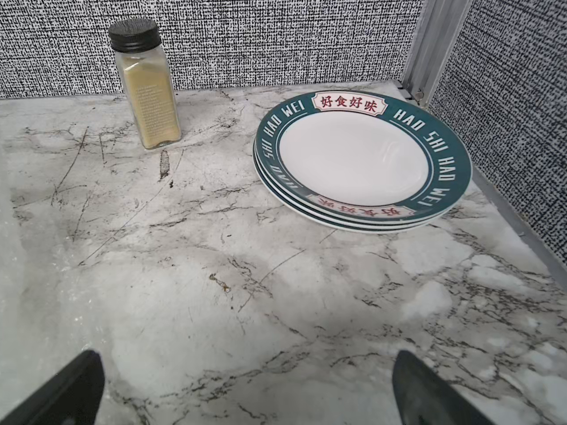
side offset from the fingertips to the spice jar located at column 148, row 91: 0.095 meters left
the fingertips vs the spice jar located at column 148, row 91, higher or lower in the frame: lower
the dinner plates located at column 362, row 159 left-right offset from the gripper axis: 0.112 meters right
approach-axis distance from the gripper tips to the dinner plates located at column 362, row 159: 0.220 meters
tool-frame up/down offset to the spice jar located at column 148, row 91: 0.049 meters up
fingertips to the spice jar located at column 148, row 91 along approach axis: 0.228 meters
